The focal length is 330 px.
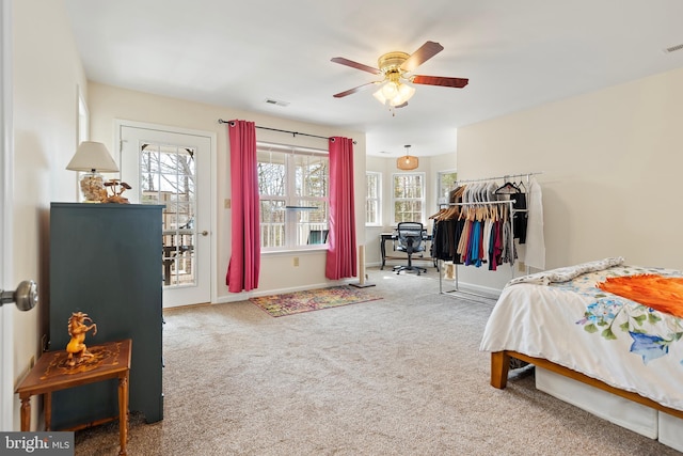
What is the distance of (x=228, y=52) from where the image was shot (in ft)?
9.29

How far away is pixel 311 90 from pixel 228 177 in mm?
1562

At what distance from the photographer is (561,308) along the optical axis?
73.4 inches

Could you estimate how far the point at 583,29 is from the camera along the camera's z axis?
2441 millimetres

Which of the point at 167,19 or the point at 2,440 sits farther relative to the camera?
the point at 167,19

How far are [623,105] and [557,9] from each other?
1.96m

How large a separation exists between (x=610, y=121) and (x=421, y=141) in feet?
9.85

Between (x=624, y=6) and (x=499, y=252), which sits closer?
(x=624, y=6)

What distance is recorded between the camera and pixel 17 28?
1.32 metres

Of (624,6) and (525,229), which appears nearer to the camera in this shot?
(624,6)

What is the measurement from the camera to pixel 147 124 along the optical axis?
3771mm

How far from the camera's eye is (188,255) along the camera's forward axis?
13.3 ft

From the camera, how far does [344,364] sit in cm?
247

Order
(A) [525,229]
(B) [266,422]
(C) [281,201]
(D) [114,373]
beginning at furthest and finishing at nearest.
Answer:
(C) [281,201] → (A) [525,229] → (B) [266,422] → (D) [114,373]

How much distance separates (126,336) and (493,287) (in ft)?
14.5

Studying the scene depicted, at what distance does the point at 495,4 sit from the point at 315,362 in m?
2.79

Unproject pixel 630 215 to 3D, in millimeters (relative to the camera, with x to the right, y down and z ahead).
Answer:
(3014, -134, 3438)

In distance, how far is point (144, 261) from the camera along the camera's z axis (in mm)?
1737

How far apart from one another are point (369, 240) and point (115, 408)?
20.4 ft

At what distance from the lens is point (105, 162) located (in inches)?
81.7

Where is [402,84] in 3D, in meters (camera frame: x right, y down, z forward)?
(0.51, -1.20, 2.76)

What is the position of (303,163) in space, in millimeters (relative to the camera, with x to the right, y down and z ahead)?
(-579, -979, 5035)

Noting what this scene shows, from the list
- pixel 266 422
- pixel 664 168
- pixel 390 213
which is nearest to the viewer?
pixel 266 422
